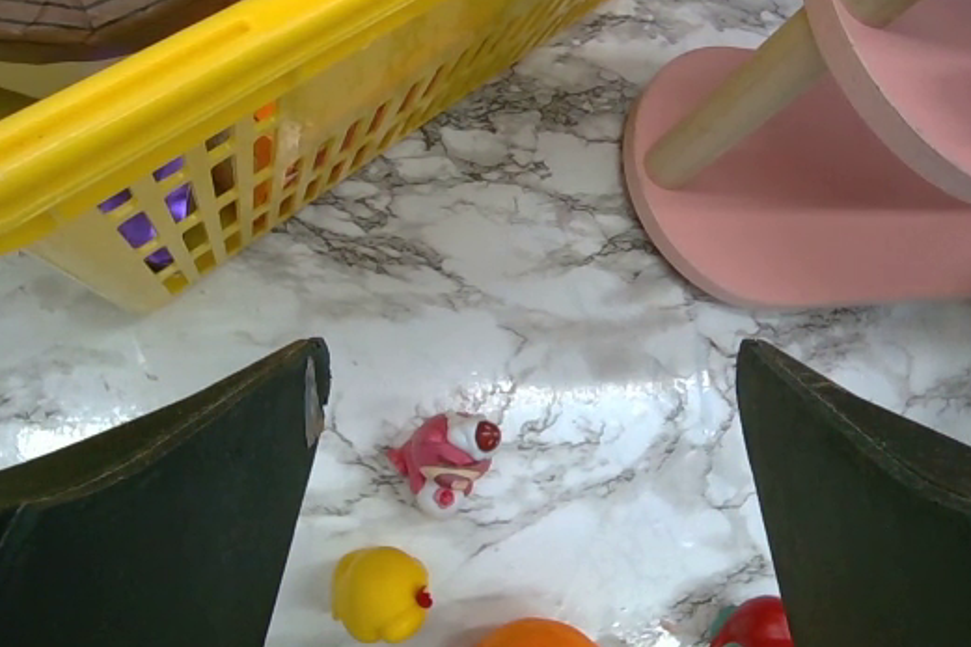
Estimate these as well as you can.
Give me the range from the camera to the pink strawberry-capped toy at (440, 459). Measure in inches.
12.7 inches

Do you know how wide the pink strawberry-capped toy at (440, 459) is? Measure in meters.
0.035 meters

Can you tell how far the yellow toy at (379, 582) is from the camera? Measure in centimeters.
29.6 centimeters

